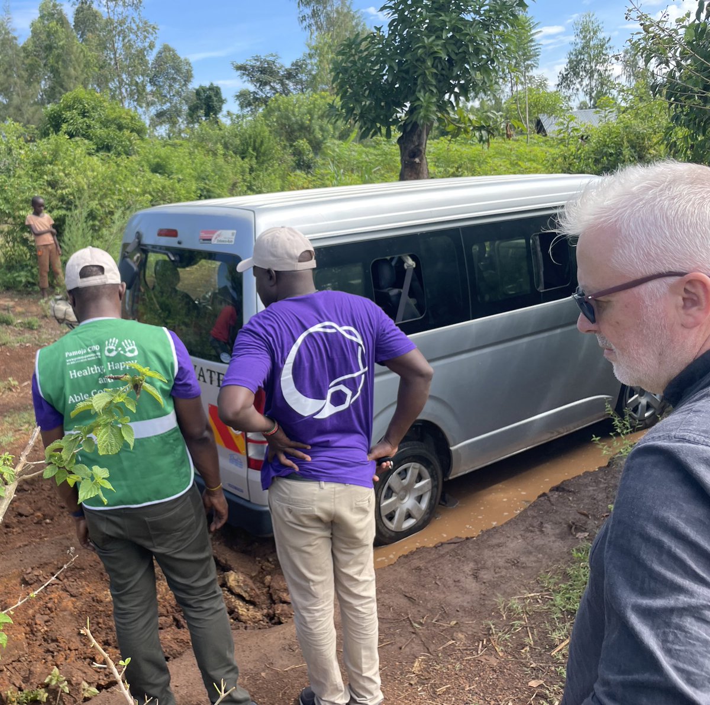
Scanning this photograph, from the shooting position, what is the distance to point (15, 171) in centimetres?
1212

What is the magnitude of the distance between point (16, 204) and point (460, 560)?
10328 mm

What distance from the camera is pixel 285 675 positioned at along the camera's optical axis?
10.8 ft

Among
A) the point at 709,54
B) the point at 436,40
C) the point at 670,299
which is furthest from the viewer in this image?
the point at 436,40

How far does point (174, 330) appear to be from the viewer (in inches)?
167

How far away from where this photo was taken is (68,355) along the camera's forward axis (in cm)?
265

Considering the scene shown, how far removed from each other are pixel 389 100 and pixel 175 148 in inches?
635

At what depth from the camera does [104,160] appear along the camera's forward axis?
1775 cm

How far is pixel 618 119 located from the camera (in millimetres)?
10680

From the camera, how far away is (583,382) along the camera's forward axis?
5445 mm

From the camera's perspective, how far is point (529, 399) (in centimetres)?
508

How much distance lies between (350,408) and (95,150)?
21040 mm

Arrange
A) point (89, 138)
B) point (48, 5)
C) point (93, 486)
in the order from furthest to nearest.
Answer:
point (48, 5), point (89, 138), point (93, 486)

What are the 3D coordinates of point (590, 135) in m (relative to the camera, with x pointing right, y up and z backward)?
(3.80, 3.49, -11.22)

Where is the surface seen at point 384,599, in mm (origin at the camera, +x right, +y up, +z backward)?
(162, -1366, -3854)

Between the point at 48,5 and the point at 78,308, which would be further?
the point at 48,5

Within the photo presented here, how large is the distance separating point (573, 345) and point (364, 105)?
3.94 metres

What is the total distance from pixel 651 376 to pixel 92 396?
6.11 ft

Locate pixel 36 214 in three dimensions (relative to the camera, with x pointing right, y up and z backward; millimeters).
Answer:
(-5134, 2225, -11234)

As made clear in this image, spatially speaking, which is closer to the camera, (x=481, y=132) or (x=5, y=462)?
(x=5, y=462)

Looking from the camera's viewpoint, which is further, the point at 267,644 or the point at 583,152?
the point at 583,152

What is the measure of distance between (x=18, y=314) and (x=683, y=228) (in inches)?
434

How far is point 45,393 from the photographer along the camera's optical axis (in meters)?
2.66
